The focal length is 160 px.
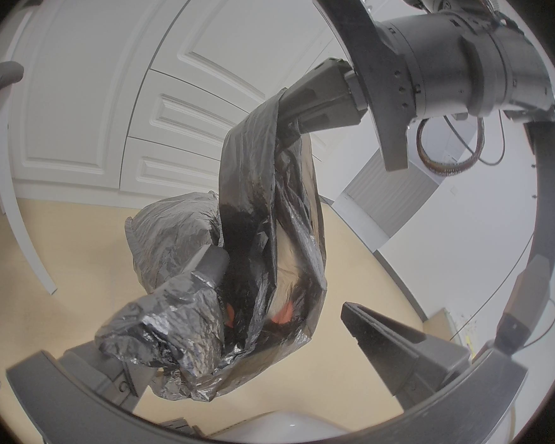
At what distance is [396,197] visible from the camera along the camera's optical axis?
15.369 feet

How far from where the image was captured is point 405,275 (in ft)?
5.42

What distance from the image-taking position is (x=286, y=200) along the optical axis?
104 millimetres

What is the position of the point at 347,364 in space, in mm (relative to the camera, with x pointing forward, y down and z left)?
(519, 590, -302)

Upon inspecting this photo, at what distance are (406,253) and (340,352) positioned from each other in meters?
1.74

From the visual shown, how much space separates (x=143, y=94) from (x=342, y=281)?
4.117ft

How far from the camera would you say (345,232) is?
1.86m

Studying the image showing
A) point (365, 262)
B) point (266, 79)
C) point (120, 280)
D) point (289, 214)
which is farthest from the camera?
point (365, 262)

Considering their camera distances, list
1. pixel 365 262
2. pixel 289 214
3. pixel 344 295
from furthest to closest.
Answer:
pixel 365 262 > pixel 344 295 > pixel 289 214

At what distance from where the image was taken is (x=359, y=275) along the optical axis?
1.23 meters

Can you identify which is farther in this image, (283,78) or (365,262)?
(365,262)

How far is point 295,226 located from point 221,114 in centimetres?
46.8

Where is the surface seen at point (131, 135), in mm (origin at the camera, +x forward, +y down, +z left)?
(304, -233, 383)

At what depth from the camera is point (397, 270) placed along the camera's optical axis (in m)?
1.73

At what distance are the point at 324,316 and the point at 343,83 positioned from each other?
2.616 feet

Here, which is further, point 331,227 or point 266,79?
point 331,227

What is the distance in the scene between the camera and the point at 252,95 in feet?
1.34

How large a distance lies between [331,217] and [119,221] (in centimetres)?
196.8

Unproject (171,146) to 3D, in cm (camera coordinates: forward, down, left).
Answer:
(39.6, -22.2, 30.5)

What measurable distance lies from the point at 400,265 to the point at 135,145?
8.118 ft

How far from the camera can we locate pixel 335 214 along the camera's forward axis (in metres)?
2.26

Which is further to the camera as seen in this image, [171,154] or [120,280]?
[171,154]

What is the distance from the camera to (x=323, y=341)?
54.6cm
